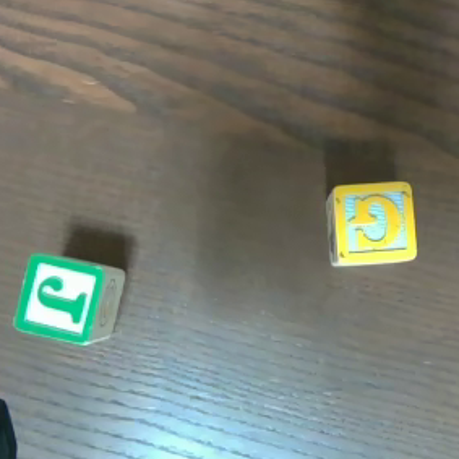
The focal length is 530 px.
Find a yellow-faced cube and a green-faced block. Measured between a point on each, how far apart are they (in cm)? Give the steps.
Yellow-faced cube: at (370, 216), depth ≈ 20.2 cm
Green-faced block: at (72, 289), depth ≈ 20.2 cm
Gap in the image plane ≈ 11.8 cm
Depth gap = 20.2 − 20.2 = 0.0 cm
Total distance = √(gap in the image plane² + depth gap²) = √(11.8² + 0.0²) = 11.8 cm
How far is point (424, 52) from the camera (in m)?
0.237
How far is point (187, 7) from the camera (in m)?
0.241
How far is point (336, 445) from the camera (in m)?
0.225
